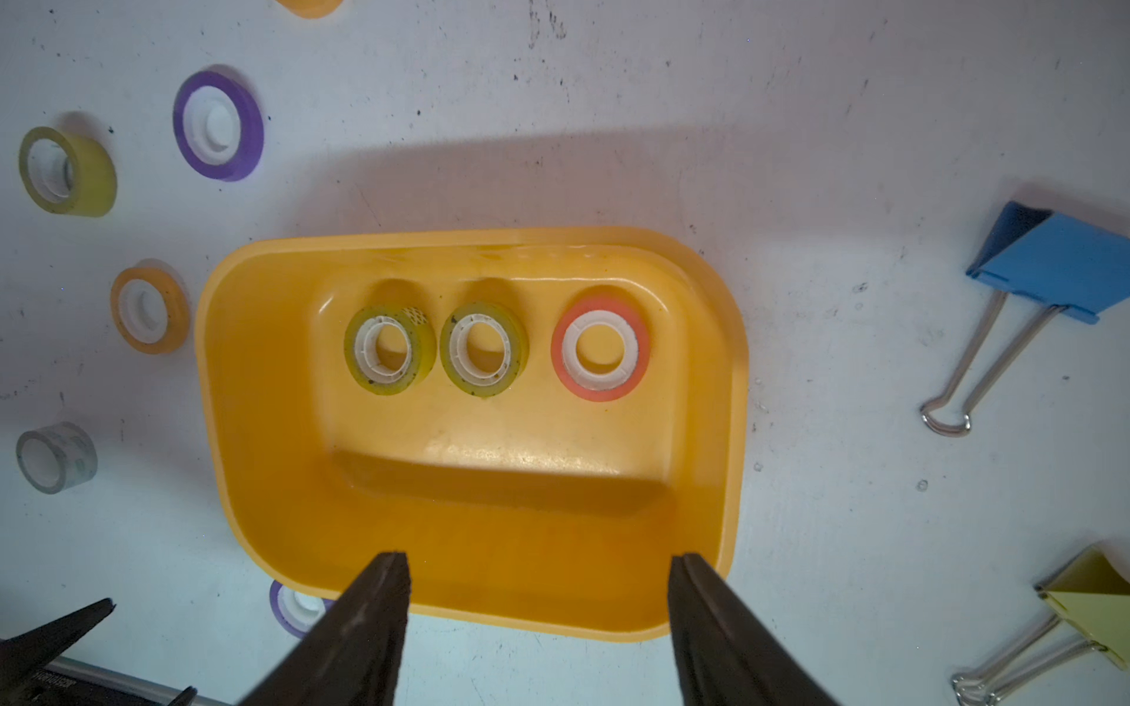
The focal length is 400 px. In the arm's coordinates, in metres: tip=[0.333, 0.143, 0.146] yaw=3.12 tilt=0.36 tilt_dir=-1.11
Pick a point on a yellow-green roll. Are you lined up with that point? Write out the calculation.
Yellow-green roll: at (480, 383)
Where the gripper would land: (593, 411)
Gap right in the image: about -0.060 m
Gap up in the image: about 0.017 m
Image right, in the arm's axes = (cos(yaw), sin(yaw)) = (cos(3.12), sin(3.12)) = (-1.000, 0.022)
Image up, in the arm's axes = (-sin(yaw), cos(yaw)) = (-0.022, -1.000)
Move = gap right * image right + gap up * image up = -0.060 * (-1.000, 0.022) + 0.017 * (-0.022, -1.000) = (0.060, -0.018) m
Target = tip + move = (0.333, 0.143) + (0.060, -0.018) = (0.393, 0.125) m
Length of the move = sqrt(0.060^2 + (-0.018)^2) = 0.063 m
Lined up (within 0.02 m)? 0.063 >= 0.02, so no
